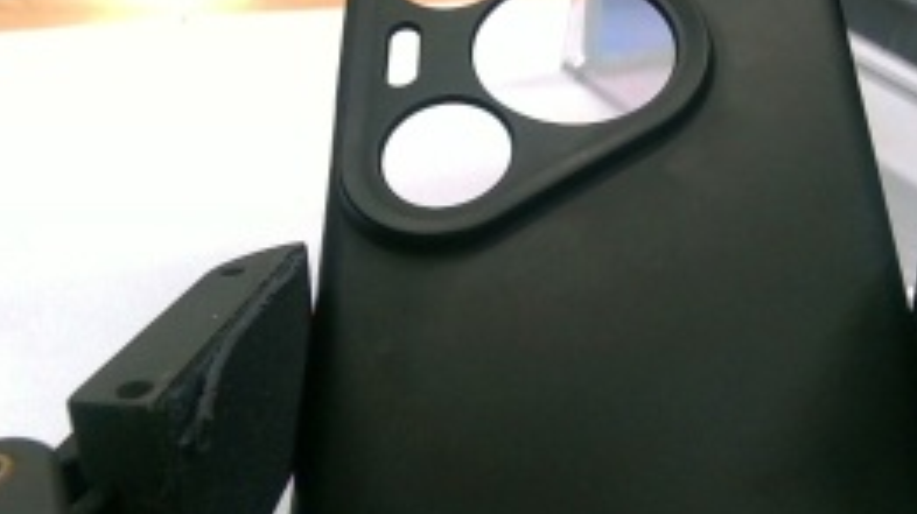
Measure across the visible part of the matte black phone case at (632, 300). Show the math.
Physical span ≈ 7.3 cm
Endpoints: (318, 299), (903, 302)
Apparent span = √((903 - 318)² + (302 - 299)²) = 585 px
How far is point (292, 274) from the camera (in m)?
0.090
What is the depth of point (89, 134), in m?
0.283
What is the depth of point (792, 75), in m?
0.104
